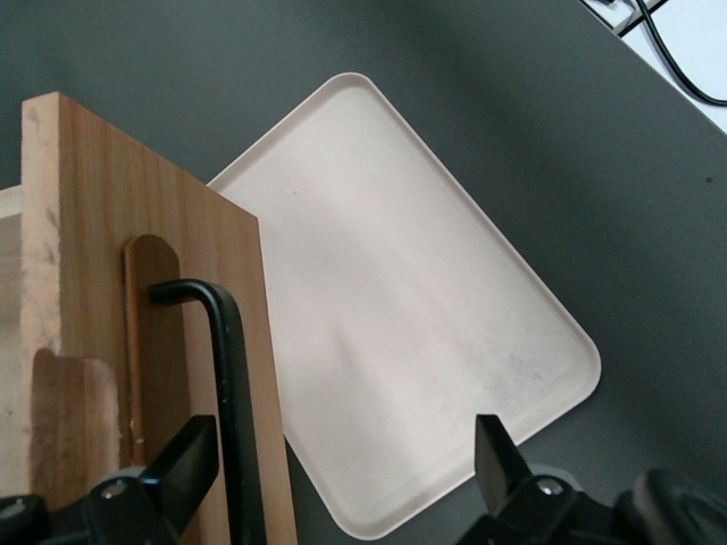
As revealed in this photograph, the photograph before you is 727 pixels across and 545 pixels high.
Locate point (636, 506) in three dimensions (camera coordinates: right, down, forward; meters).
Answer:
(0.054, 0.047, 0.087)

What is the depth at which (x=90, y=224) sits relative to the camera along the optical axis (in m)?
0.150

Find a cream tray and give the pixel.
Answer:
[409, 317]

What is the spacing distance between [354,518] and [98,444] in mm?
316

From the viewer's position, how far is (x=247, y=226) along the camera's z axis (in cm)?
28.6

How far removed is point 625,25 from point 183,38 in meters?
0.476

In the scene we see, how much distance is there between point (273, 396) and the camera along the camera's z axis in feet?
0.827

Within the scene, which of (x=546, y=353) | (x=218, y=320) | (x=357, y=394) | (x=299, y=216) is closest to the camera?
(x=218, y=320)

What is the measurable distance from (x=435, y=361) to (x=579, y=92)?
274 mm

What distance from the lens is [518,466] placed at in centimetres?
10.6

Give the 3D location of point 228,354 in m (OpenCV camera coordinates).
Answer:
(-0.049, 0.029, 0.154)

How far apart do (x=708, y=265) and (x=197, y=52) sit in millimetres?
558

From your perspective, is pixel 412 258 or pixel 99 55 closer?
pixel 412 258

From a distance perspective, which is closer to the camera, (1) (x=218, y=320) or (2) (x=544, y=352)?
(1) (x=218, y=320)

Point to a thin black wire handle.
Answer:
(234, 385)

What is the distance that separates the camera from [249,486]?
146mm

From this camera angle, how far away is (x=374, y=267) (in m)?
0.420

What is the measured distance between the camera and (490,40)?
417 millimetres

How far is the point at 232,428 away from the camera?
0.148 metres
